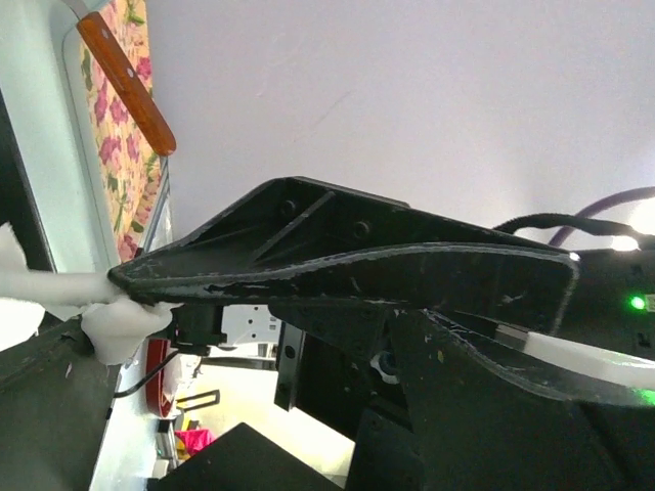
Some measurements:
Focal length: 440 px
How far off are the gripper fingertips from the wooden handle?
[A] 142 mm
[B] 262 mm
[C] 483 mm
B

